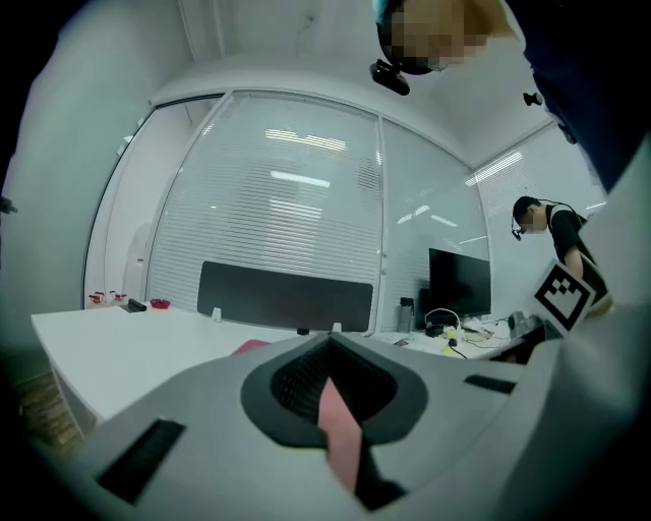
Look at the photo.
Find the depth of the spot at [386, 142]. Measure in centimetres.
around 97.4 centimetres
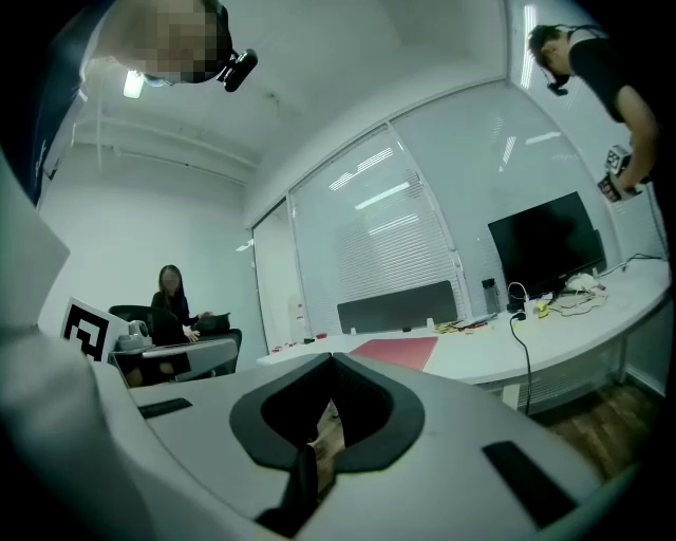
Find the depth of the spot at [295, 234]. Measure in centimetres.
around 168.0 centimetres
